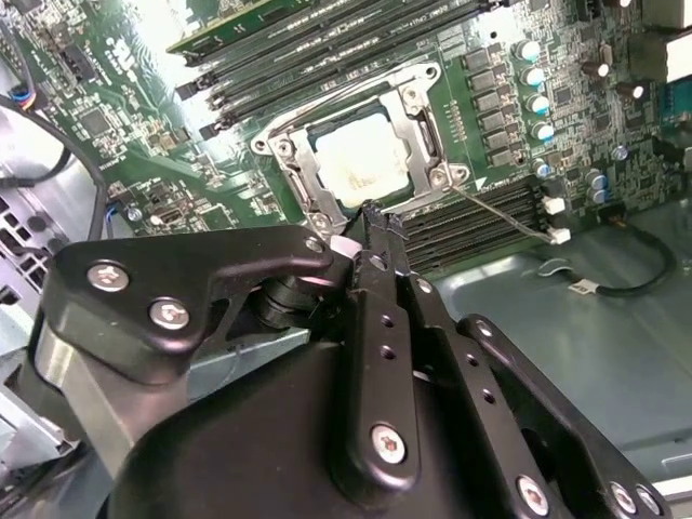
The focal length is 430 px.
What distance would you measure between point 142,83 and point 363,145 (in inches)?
4.51

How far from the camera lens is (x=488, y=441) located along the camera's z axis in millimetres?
71

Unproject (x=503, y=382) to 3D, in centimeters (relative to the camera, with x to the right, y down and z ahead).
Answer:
(3.9, 3.1, 10.5)

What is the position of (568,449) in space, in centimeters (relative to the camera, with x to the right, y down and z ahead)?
(4.7, 4.0, 8.9)

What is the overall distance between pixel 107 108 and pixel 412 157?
0.16 meters

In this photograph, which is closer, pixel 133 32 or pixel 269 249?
pixel 269 249

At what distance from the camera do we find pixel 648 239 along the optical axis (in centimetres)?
21.8

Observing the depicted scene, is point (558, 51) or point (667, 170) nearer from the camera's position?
point (558, 51)

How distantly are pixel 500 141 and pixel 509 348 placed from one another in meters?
0.14

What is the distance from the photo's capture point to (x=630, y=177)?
0.23 metres

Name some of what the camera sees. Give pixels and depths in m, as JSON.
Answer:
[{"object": "cpu cover", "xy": [311, 182], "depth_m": 0.232}, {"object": "thin metal lever", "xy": [515, 223], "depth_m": 0.247}]

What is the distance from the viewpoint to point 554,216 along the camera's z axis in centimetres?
22.9

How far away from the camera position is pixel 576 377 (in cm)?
18.7

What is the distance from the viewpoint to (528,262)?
0.26m

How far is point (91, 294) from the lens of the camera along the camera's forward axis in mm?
65

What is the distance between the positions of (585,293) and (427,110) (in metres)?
0.12

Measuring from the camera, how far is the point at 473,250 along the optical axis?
25.7 centimetres

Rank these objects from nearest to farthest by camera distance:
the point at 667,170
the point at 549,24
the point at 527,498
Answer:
1. the point at 527,498
2. the point at 549,24
3. the point at 667,170
